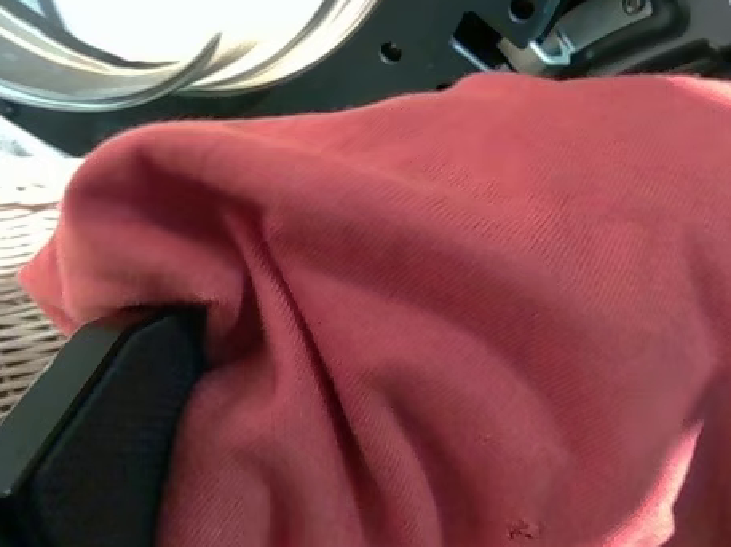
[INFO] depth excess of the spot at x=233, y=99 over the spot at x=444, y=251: 0.24 m.
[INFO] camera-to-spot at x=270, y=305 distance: 0.09 m.
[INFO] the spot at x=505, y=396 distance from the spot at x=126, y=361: 0.05 m.
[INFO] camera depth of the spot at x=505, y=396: 0.08 m.
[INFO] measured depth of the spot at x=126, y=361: 0.08 m.
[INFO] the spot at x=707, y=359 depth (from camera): 0.08 m.
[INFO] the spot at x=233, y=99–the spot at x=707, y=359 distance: 0.28 m.
